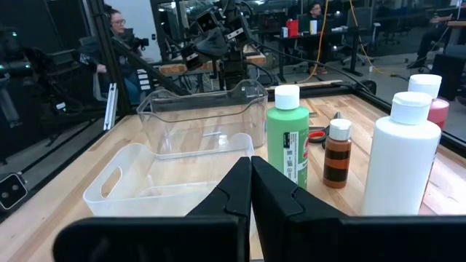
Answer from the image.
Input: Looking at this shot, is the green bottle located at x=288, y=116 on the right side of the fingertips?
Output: yes
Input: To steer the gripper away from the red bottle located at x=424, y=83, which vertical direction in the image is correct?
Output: down
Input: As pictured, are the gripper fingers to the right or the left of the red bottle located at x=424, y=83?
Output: left
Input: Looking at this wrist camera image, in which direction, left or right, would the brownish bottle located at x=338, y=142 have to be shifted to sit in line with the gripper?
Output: left
